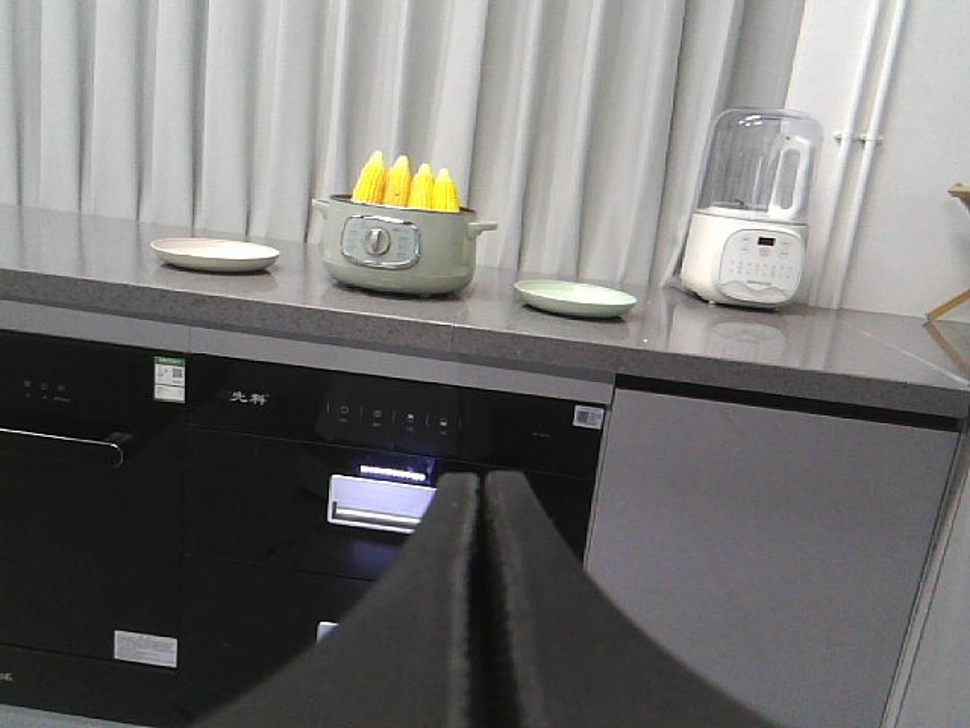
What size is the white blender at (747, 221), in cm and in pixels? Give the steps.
Actual size ≈ 35.5 cm
Opposite edges: (737, 303), (763, 110)
Apparent size = √((763 − 737)² + (303 − 110)²) = 195 px
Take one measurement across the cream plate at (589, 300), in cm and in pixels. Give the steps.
Actual size ≈ 17.6 cm
Opposite edges: (518, 291), (632, 306)
Apparent size = √((632 − 518)² + (306 − 291)²) = 115 px
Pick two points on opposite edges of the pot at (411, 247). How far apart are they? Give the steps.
Actual size ≈ 23.3 cm
Opposite edges: (324, 239), (475, 254)
Apparent size = √((475 − 324)² + (254 − 239)²) = 152 px
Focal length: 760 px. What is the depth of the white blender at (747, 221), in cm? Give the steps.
Distance from the camera = focal length × actual size ÷ apparent size = 760 × 35.5 ÷ 195 = 138.4 cm
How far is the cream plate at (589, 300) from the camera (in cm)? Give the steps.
Distance from the camera = focal length × actual size ÷ apparent size = 760 × 17.6 ÷ 115 = 116.3 cm
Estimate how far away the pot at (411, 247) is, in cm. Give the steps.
Distance from the camera = focal length × actual size ÷ apparent size = 760 × 23.3 ÷ 152 = 116.5 cm
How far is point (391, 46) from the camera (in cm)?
154.5
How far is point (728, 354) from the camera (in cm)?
103.1
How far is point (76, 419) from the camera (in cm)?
109.2
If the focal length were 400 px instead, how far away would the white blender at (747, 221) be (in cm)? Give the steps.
Distance from the camera = focal length × actual size ÷ apparent size = 400 × 35.5 ÷ 195 = 72.8 cm
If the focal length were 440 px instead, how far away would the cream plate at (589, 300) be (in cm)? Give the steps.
Distance from the camera = focal length × actual size ÷ apparent size = 440 × 17.6 ÷ 115 = 67.3 cm
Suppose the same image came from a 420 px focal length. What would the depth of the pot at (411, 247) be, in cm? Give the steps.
Distance from the camera = focal length × actual size ÷ apparent size = 420 × 23.3 ÷ 152 = 64.4 cm
